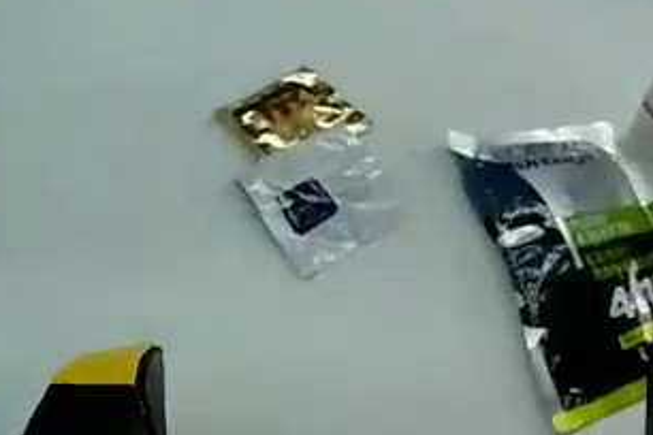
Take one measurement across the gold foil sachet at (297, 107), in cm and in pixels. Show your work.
True size ≈ 6.7 cm
Edges: (228, 121), (344, 99)
Size in pixels = √((344 − 228)² + (121 − 99)²) = 118 px
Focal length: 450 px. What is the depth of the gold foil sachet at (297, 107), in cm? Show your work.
Distance from the camera = focal length × true size / size in pixels = 450 × 6.7 / 118 = 25.6 cm
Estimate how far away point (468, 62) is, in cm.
30.5
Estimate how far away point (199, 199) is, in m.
0.199
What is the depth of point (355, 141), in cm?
23.8
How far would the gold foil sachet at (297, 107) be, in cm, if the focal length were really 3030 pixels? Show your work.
Distance from the camera = focal length × true size / size in pixels = 3030 × 6.7 / 118 = 172.0 cm
